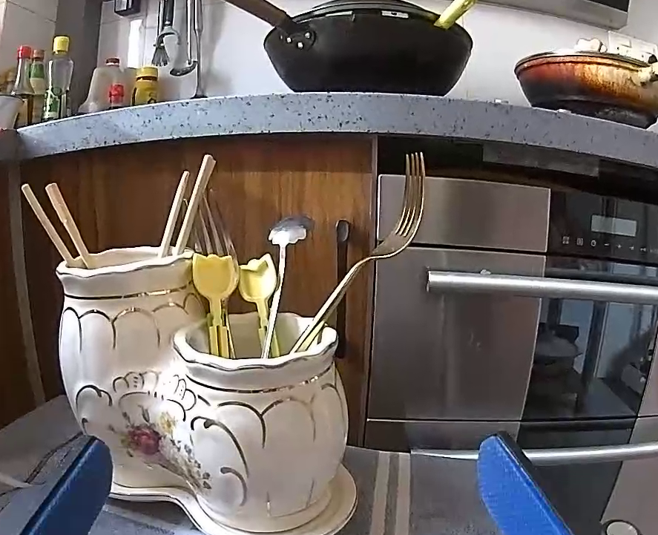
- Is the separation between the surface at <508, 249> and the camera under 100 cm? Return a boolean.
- true
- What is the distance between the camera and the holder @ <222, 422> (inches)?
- 7.4 in
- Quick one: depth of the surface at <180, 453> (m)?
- 0.202 m
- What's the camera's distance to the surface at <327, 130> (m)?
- 0.456 m
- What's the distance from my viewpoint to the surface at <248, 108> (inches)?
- 18.0 in
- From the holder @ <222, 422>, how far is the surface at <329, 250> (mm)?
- 332 mm
